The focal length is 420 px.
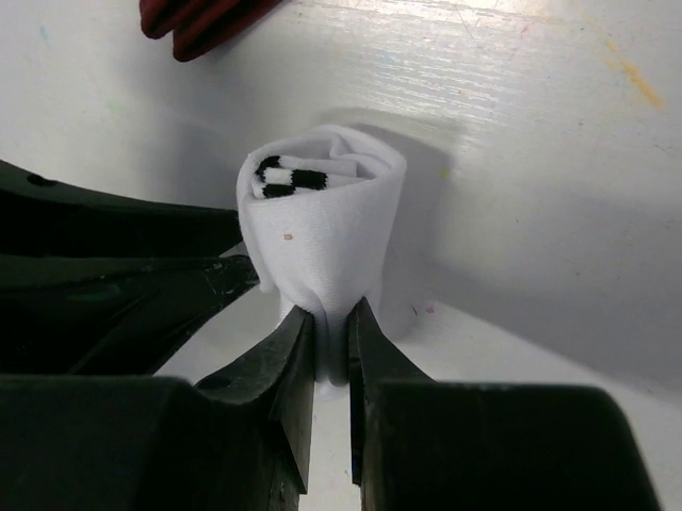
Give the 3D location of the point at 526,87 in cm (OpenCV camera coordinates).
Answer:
(4.8, -4.5, 11.3)

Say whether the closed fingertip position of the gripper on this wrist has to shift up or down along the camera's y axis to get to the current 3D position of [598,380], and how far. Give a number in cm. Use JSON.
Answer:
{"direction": "down", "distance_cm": 2.3}

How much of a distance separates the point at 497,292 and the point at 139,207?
0.453 ft

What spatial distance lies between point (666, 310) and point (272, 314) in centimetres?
15.9

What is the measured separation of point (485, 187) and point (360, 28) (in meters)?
0.063

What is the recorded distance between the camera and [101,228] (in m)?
0.160

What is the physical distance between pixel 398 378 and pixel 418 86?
90 millimetres

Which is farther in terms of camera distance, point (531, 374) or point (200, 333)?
point (200, 333)

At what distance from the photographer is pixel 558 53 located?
10.6cm

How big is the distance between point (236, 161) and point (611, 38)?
0.454 ft

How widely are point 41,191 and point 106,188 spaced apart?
96mm

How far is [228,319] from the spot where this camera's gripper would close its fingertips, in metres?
0.105

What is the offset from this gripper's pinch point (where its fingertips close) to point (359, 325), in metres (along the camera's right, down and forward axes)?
(0.008, 0.001, -0.037)

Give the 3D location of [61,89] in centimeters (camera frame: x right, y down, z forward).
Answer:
(-15.8, -8.9, 22.6)

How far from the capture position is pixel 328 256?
0.116 metres

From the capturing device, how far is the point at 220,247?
0.182m

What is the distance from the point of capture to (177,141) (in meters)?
0.194

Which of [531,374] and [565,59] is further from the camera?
[531,374]

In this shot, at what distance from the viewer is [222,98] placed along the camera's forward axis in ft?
0.557

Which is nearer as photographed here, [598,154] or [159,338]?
[598,154]

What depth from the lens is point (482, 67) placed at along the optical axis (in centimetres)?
11.7

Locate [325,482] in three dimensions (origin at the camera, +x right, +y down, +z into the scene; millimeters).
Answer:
(-15, 138, 250)

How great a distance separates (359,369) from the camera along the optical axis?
8.3 cm

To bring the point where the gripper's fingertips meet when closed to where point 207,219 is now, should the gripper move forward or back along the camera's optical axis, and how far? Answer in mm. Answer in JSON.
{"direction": "forward", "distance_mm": 23}

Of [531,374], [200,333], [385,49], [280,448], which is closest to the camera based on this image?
[280,448]

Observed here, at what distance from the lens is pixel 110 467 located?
0.030 metres

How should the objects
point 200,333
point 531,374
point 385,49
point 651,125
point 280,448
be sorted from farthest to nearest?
1. point 200,333
2. point 531,374
3. point 385,49
4. point 651,125
5. point 280,448
